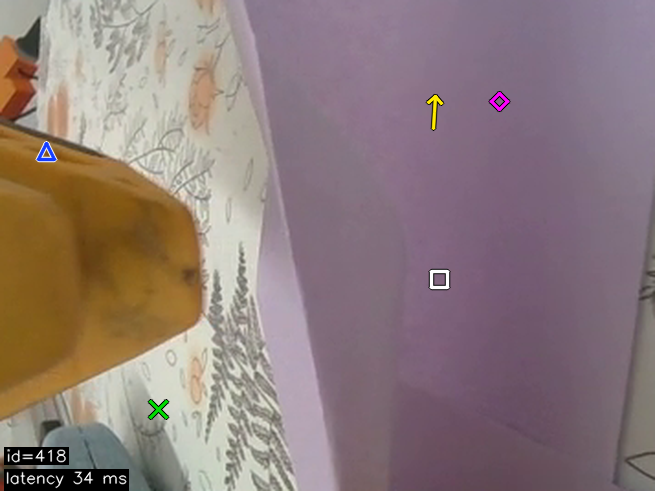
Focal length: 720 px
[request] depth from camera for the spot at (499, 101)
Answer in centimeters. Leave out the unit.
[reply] 9.6
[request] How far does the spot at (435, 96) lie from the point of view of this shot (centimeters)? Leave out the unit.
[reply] 10.5
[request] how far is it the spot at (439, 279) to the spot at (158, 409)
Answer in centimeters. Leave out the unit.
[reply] 17.0
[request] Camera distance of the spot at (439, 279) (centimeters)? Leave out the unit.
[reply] 10.2
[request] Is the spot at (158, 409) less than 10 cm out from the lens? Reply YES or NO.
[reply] NO.
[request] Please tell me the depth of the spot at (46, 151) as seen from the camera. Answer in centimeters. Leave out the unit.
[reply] 10.7
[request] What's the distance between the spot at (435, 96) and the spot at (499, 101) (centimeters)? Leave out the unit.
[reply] 1.2
